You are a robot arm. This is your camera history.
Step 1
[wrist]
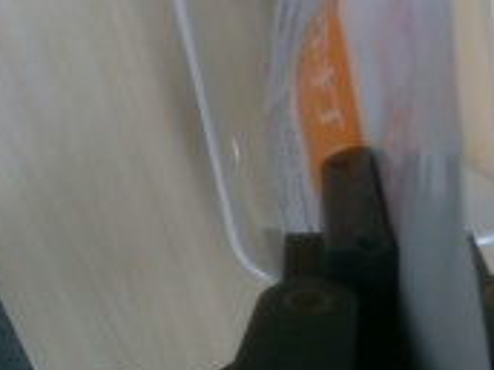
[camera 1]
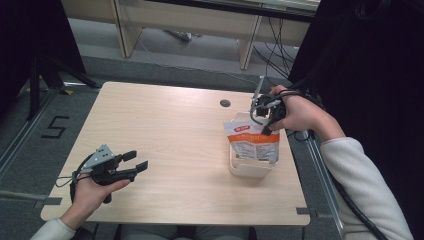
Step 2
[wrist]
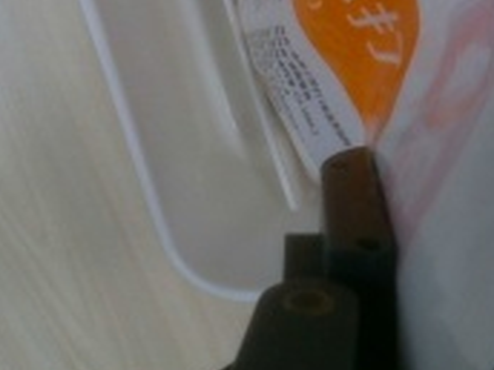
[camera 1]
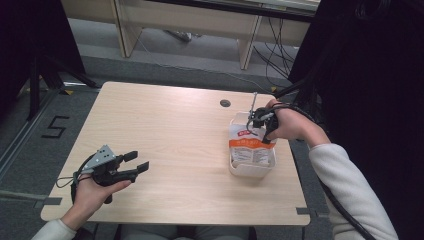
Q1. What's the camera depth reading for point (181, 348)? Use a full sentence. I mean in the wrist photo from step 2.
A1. The z-distance from the camera to point (181, 348) is 31.2 cm.

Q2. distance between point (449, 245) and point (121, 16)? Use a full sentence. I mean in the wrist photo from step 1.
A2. Point (449, 245) and point (121, 16) are 26.5 cm apart.

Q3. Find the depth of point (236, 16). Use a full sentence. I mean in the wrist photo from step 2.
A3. Point (236, 16) is at a depth of 23.7 cm.

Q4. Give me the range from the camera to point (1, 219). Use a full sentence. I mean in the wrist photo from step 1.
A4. Relative to the camera, point (1, 219) sits at a depth of 33.9 cm.

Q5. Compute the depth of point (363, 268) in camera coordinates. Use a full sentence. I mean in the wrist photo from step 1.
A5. The image puts point (363, 268) at a depth of 8.2 cm.

